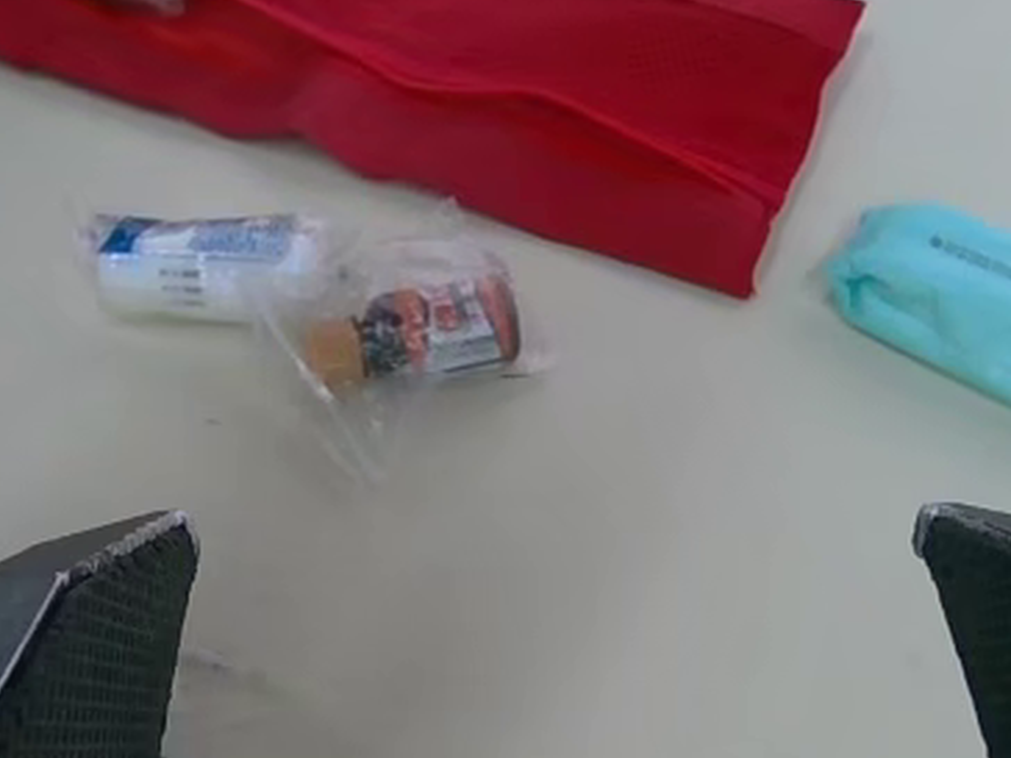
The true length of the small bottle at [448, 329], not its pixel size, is 6.2 cm.
